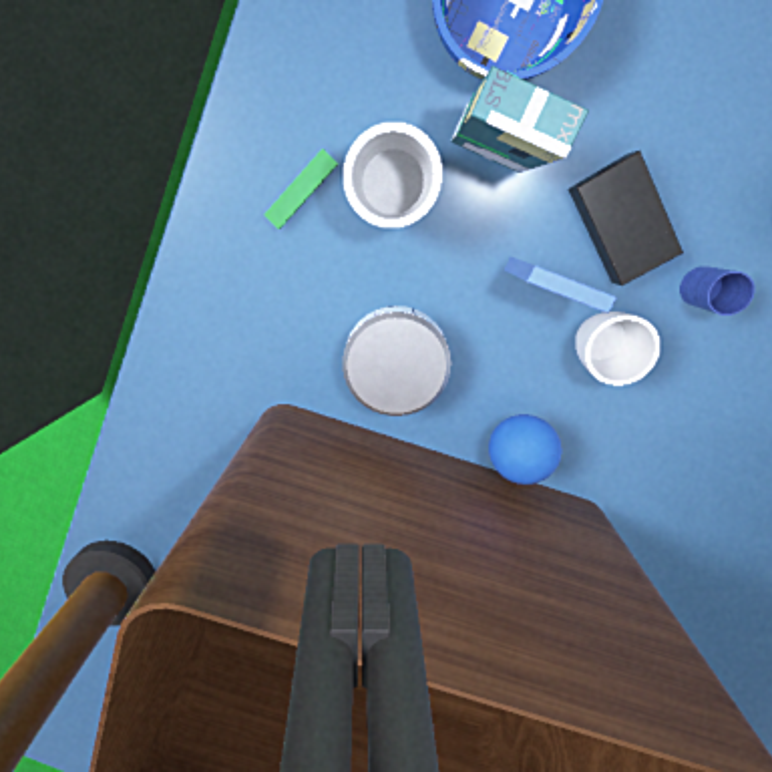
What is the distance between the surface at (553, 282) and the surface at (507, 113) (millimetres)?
108 mm
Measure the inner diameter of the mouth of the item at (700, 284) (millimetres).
29 mm
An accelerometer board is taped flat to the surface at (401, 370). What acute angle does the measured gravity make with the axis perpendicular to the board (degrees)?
0°
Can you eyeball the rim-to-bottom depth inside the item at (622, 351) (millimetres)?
40 mm
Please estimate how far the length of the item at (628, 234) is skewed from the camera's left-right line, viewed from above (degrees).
60°
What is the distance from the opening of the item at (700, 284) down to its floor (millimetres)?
37 mm
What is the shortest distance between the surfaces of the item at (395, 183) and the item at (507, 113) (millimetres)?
19 mm
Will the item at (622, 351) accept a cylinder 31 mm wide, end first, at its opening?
Yep
